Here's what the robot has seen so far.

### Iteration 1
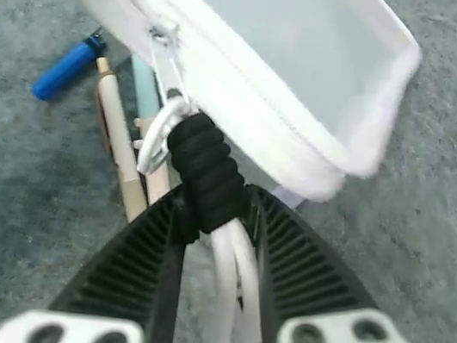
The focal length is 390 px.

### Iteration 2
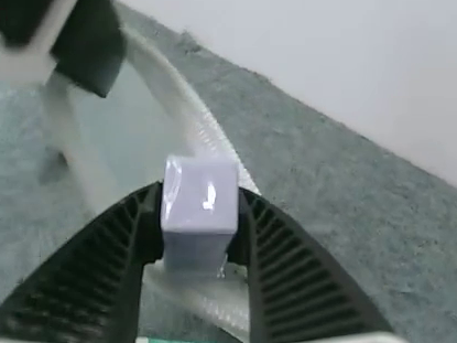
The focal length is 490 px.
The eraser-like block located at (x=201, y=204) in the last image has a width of 17mm.
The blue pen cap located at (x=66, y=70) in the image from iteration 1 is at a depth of 229mm.
